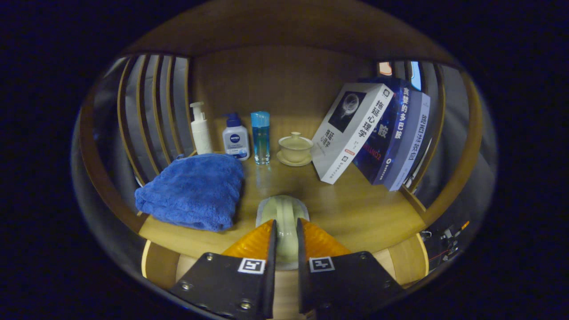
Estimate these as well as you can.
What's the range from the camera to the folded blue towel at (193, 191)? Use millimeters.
165
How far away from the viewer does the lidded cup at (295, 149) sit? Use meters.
0.31
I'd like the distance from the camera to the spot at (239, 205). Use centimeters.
23
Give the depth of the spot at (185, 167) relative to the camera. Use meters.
0.21
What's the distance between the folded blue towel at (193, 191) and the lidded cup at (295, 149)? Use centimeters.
22
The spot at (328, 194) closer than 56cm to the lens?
yes
